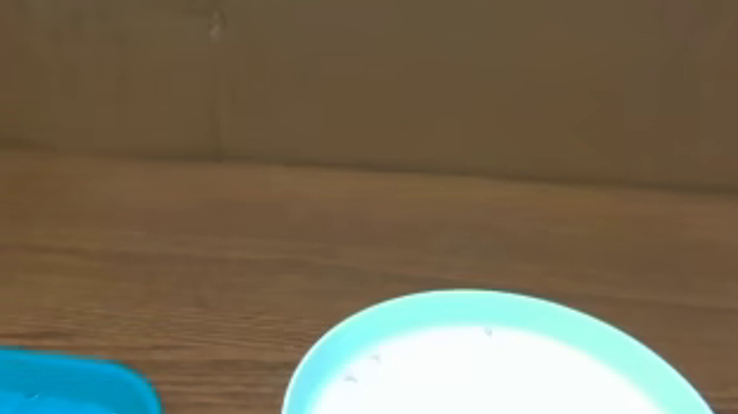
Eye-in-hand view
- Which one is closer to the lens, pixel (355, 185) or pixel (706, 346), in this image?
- Pixel (706, 346)
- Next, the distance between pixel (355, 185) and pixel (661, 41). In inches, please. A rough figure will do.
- 10 inches
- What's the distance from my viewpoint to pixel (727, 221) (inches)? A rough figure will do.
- 23 inches
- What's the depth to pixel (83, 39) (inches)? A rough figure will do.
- 24 inches
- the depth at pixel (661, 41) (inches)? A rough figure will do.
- 22 inches
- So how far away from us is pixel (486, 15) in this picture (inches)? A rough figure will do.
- 22 inches
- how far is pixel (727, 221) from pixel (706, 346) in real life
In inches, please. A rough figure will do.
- 7 inches
